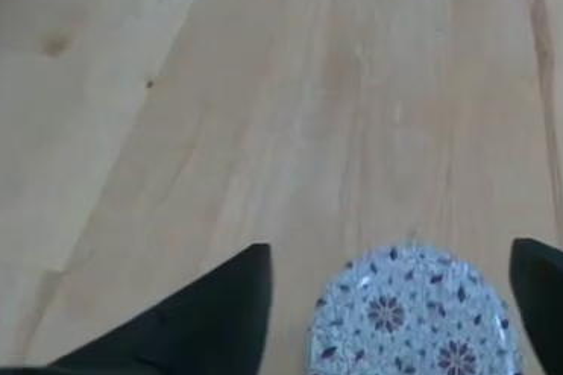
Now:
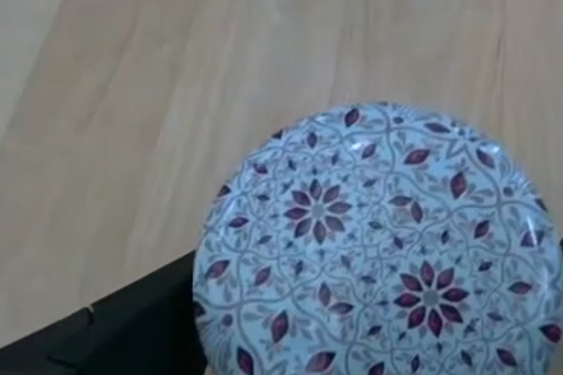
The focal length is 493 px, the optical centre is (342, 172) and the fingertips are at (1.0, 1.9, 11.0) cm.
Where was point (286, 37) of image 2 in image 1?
[309, 155]
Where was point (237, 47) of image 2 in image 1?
[275, 158]
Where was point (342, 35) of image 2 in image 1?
[347, 160]
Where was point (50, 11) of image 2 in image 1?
[132, 114]
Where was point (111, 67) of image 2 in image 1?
[182, 160]
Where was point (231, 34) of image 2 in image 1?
[270, 148]
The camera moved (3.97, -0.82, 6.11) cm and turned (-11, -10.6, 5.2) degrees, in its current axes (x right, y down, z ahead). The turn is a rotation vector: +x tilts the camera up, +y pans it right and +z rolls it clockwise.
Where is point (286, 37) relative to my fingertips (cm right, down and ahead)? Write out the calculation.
Same point in image 1: (309, 155)
Lens distortion: small
With the camera's turn undone = (309, 155) rotated by (11, 10.6, -5.2) degrees = (395, 57)
Shift in x = 395 − 286 = 109 px
Pixels from centre = 395 − 342 = 53 px
Depth = (focal length × move right − pixels from centre × move ahead) ÷ shift = (493 × 3.97 − 53 × 6.11) ÷ 109 = (1957.21 − 323.83) ÷ 109 = 1633.38 ÷ 109 = 15.0 cm
Right of the camera = (x − centre x) × depth ÷ focal length = (286 − 342) × 15.0 ÷ 493 = -1.7 cm
Down from the camera = (y − centre y) × depth ÷ focal length = (37 − 172) × 15.0 ÷ 493 = -4.1 cm
Offset = (right, down, depth) − fingertips = (-1.7, -4.1, 15.0) − (1.0, 1.9, 11.0) = (-2.7, -6.0, 4.0) cm
Between the fingers? no
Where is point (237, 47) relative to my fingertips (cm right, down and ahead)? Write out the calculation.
Same point in image 1: (275, 158)
Lens distortion: small
With the camera's turn undone = (275, 158) rotated by (11, 10.6, -5.2) degrees = (361, 64)
Shift in x = 361 − 237 = 124 px
Pixels from centre = 361 − 342 = 19 px
Depth = (focal length × move right − pixels from centre × move ahead) ÷ shift = (493 × 3.97 − 19 × 6.11) ÷ 124 = (1957.21 − 116.09) ÷ 124 = 1841.12 ÷ 124 = 14.8 cm
Right of the camera = (x − centre x) × depth ÷ focal length = (237 − 342) × 14.8 ÷ 493 = -3.2 cm
Down from the camera = (y − centre y) × depth ÷ focal length = (47 − 172) × 14.8 ÷ 493 = -3.8 cm
Offset = (right, down, depth) − fingertips = (-3.2, -3.8, 14.8) − (1.0, 1.9, 11.0) = (-4.2, -5.7, 3.8) cm
Between the fingers? no
